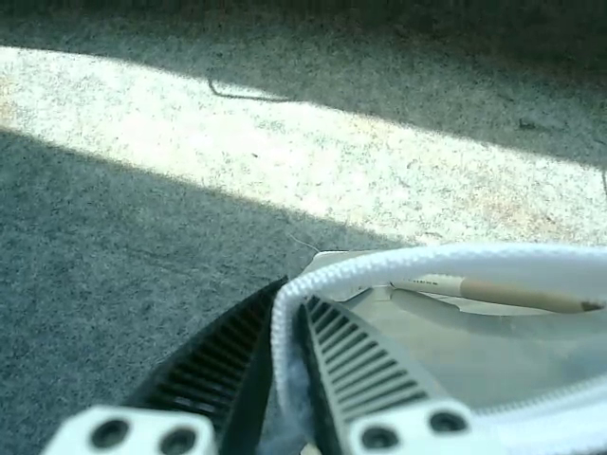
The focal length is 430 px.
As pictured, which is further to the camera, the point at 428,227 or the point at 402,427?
the point at 428,227

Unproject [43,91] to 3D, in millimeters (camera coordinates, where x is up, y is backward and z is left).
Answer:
(105, -328, 199)

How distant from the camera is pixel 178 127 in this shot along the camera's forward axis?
1.052 ft

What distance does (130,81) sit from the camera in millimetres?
329

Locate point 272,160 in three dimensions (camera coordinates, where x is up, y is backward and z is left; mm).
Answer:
(50, -315, 23)

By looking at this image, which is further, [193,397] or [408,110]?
[408,110]

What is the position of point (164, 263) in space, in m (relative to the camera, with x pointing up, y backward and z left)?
(-0.024, -0.298, 0.097)

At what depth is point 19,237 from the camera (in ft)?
0.994

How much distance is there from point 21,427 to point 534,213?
0.376m

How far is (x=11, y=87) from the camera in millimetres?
329

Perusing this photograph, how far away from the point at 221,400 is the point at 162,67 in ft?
1.000

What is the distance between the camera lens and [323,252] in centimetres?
29.9

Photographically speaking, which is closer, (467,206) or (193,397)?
(193,397)

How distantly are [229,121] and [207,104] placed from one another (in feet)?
0.072

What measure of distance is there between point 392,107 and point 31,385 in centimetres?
31.7

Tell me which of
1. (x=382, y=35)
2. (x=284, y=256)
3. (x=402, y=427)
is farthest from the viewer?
(x=382, y=35)

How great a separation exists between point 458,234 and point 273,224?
0.431 ft

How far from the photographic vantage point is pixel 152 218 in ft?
1.002

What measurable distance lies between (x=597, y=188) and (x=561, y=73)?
0.308 feet

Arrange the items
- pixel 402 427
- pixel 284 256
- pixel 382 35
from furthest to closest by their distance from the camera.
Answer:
pixel 382 35 → pixel 284 256 → pixel 402 427

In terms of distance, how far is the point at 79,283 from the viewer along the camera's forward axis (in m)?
0.295

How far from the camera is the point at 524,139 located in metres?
0.319

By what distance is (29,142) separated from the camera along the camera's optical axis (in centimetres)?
31.9
